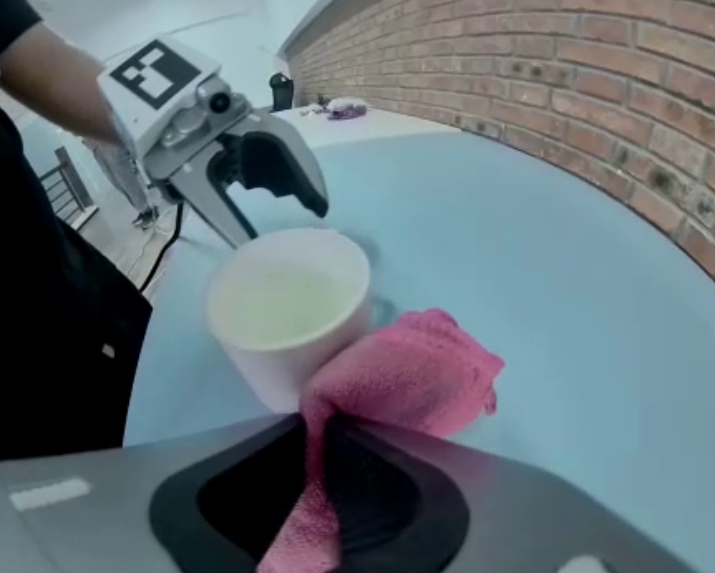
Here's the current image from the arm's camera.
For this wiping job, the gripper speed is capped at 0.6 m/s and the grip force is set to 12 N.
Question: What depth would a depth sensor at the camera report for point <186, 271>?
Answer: The estimated depth of point <186, 271> from the camera is 26.8 cm.

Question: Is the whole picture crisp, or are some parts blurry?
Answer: Some parts are blurry, including the rim of the cup.

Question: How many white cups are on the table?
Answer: There is one white cup.

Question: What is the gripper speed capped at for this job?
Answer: 0.6 m/s

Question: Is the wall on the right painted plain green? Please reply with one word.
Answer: No

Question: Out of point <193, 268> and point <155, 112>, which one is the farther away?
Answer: Of point <193, 268> and point <155, 112>, the one with the larger depth is point <193, 268>.

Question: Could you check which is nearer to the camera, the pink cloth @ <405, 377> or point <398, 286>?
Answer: Measured from the camera, the closer of the pink cloth @ <405, 377> and point <398, 286> is the pink cloth @ <405, 377>.

